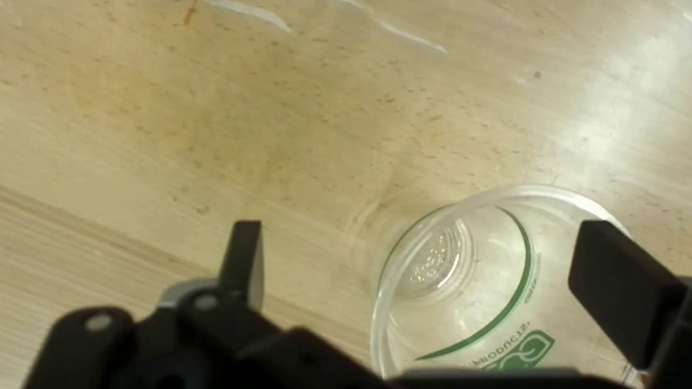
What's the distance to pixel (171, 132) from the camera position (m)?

Close to 0.26 m.

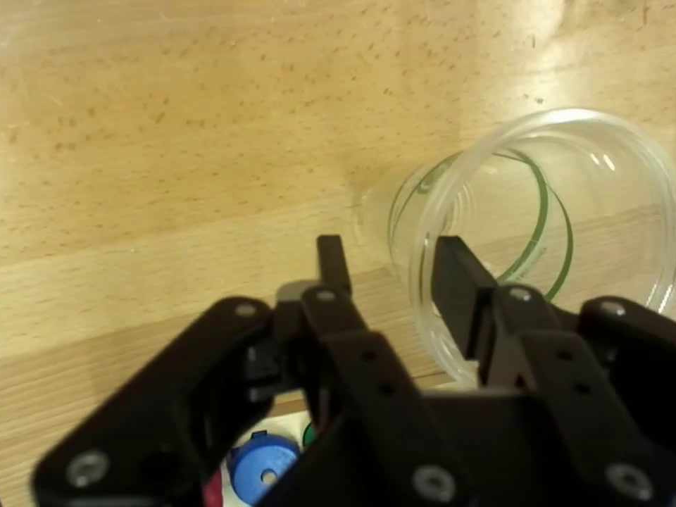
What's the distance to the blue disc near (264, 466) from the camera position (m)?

Close to 0.25 m.

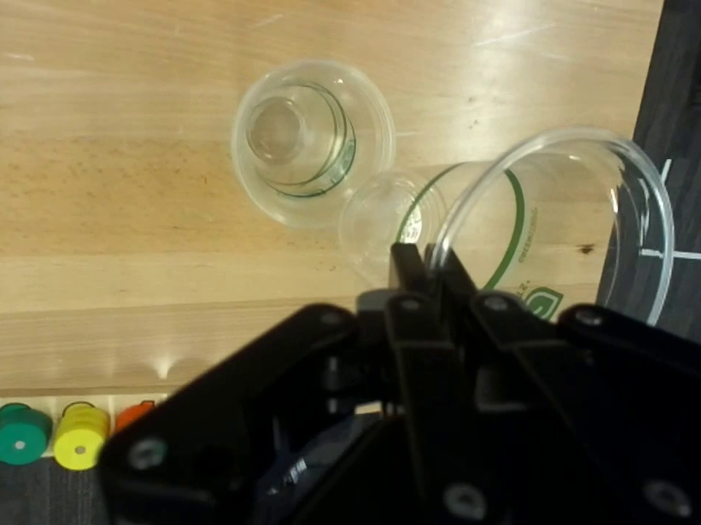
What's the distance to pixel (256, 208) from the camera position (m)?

Close to 0.42 m.

